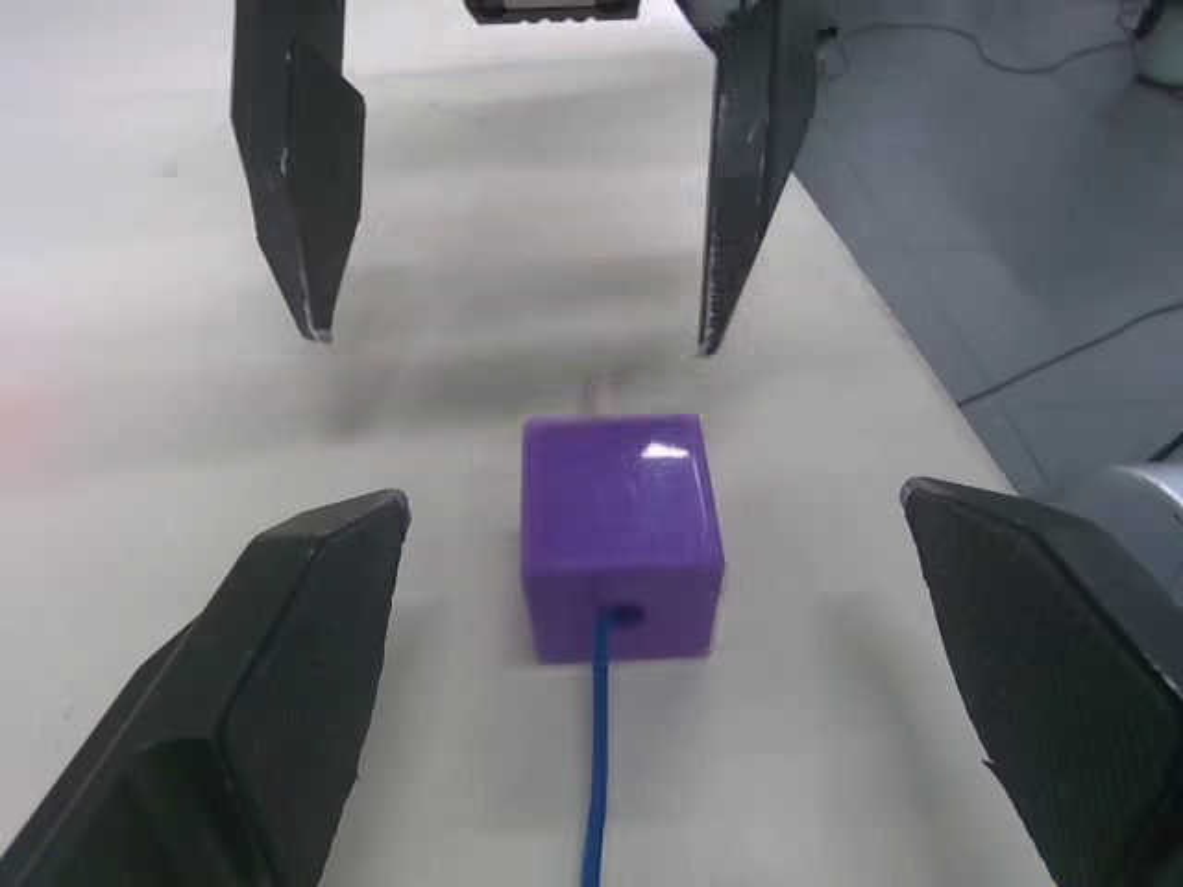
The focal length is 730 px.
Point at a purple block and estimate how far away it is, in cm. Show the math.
Position in the image: (618, 499)
Opposite edges: (619, 418), (624, 657)
Size in pixels = sqrt((624 - 619)**2 + (657 - 418)**2) = 239 px
Actual size ~ 3.7 cm
Depth = focal length * actual size / size in pixels = 730 * 3.7 / 239 = 11.3 cm
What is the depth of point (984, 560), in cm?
8.1
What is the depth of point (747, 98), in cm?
10.9
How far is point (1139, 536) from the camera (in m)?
0.270
